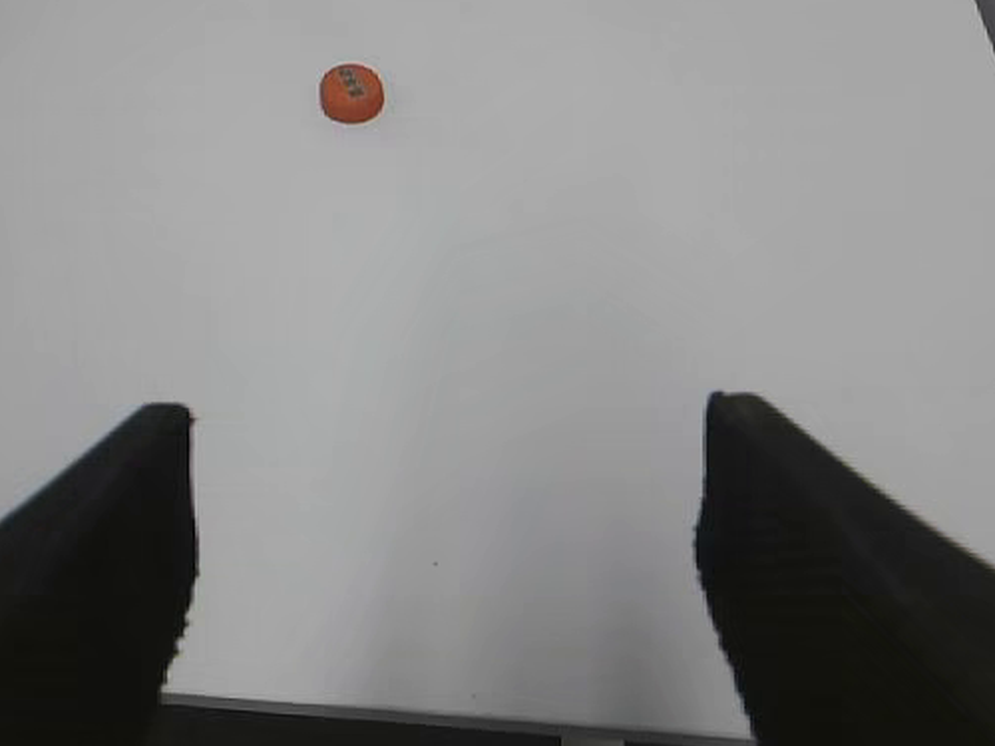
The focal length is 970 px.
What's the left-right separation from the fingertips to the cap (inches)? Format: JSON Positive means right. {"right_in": -1.7}
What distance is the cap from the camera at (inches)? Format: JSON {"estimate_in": 17.9}
